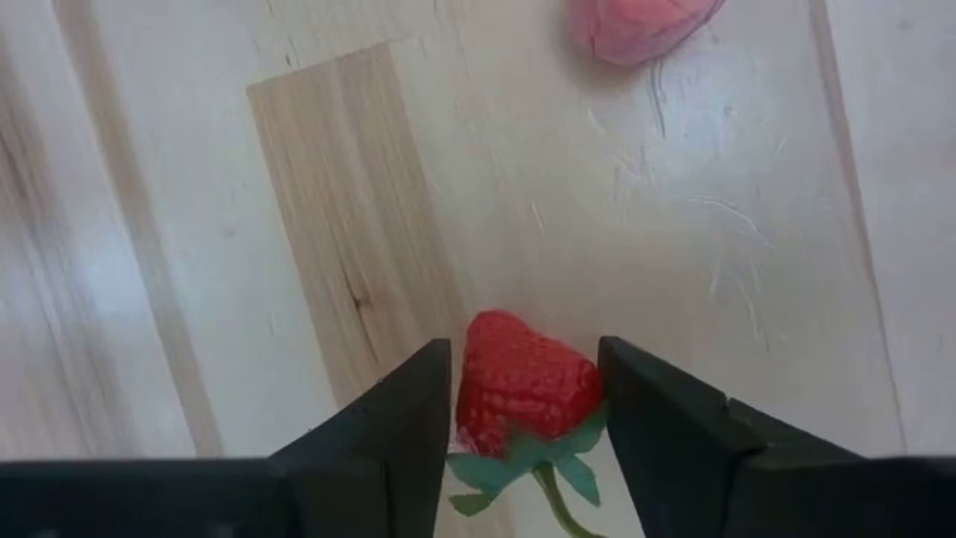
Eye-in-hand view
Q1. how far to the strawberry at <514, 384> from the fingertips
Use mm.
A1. 14

